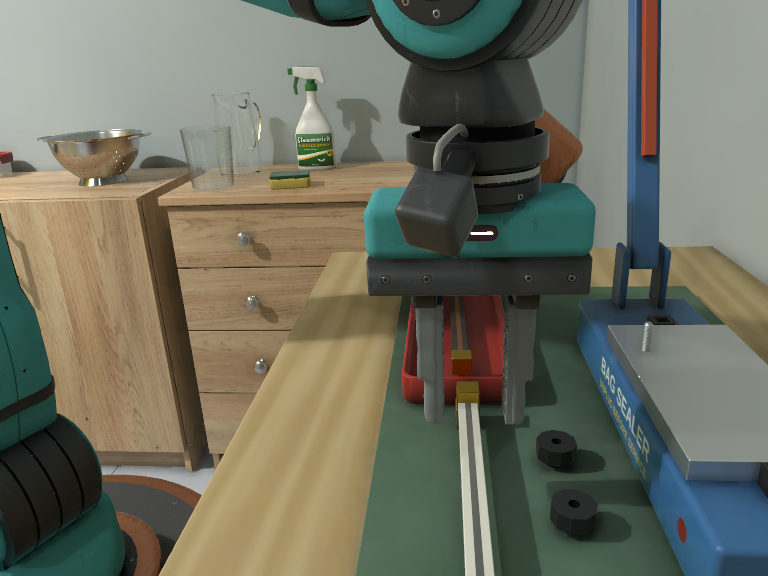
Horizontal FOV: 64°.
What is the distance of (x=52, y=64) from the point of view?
5.799 ft

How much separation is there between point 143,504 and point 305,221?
0.714 metres

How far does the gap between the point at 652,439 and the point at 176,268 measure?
4.891ft

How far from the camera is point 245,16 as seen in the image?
167.5 centimetres

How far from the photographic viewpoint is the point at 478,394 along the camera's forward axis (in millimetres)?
438

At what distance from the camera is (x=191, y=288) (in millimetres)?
1531

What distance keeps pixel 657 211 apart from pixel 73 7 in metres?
1.774

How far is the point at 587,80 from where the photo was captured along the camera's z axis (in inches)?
63.45

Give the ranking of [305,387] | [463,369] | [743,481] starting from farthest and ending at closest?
[305,387] > [463,369] > [743,481]

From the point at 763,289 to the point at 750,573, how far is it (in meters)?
0.522

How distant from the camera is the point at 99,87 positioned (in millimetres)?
1779

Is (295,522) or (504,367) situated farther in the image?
(295,522)

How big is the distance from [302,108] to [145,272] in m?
0.639

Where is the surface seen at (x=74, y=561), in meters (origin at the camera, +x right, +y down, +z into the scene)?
(-0.365, 0.322, 0.722)

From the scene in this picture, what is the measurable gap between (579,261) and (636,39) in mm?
297

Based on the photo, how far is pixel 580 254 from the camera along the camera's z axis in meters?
0.297

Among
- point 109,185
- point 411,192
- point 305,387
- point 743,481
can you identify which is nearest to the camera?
point 411,192

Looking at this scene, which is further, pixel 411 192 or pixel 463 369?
pixel 463 369

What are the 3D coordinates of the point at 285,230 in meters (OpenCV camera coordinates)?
(-0.234, -0.137, 1.455)

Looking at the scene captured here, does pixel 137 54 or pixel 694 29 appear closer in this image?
pixel 694 29

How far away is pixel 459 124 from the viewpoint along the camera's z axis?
26.0 cm

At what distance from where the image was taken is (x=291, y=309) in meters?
1.528

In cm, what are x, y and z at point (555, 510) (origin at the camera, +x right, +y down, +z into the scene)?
(9.6, 12.5, 34.5)
